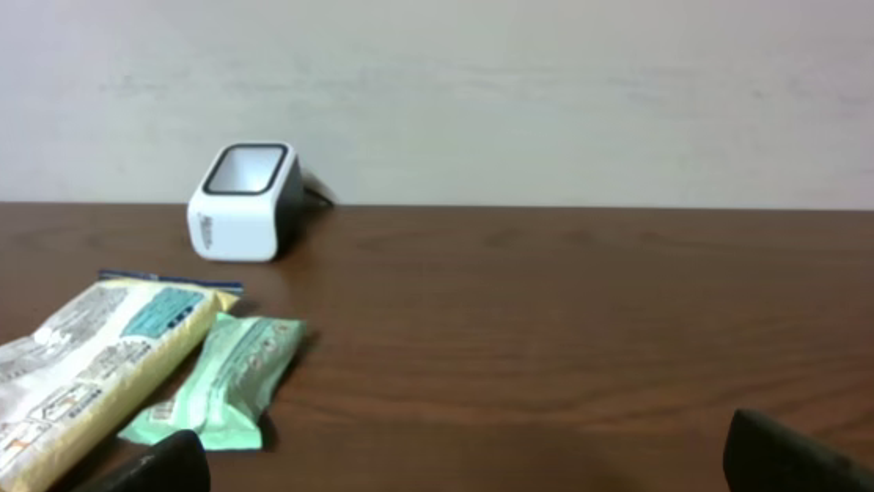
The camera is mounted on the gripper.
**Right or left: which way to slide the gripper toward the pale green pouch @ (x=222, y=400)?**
left

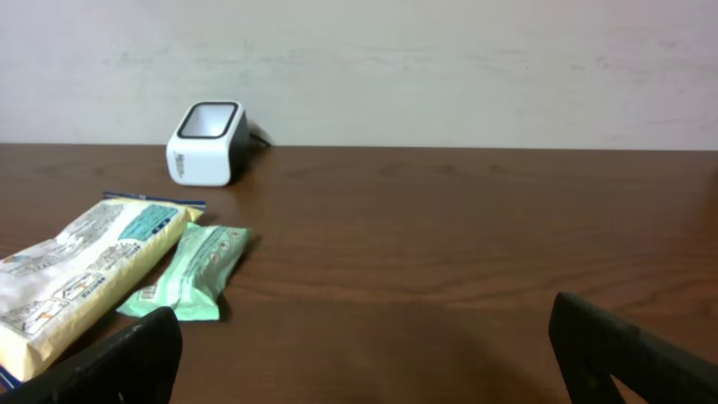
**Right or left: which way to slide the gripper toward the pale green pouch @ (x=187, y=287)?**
left

